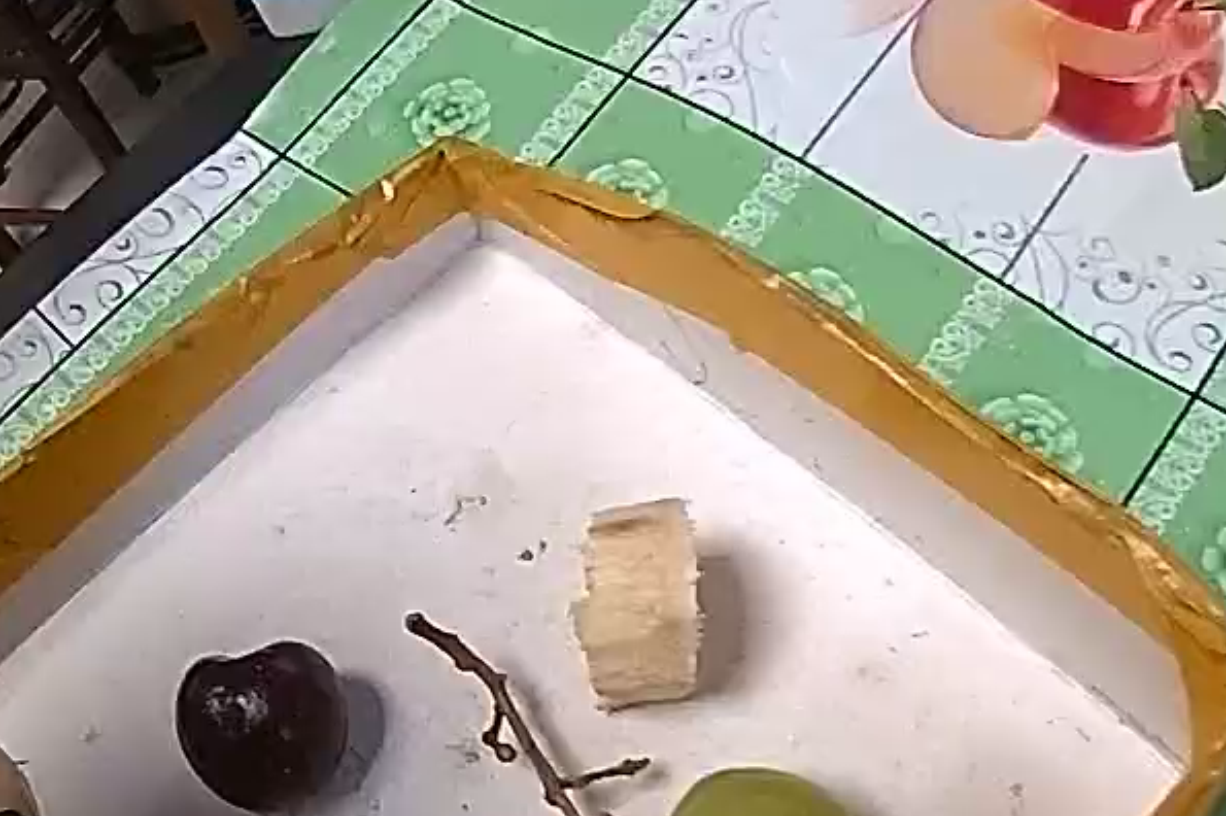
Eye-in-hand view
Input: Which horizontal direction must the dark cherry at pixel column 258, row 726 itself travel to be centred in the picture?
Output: Right
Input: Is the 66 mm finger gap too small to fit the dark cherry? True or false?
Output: False
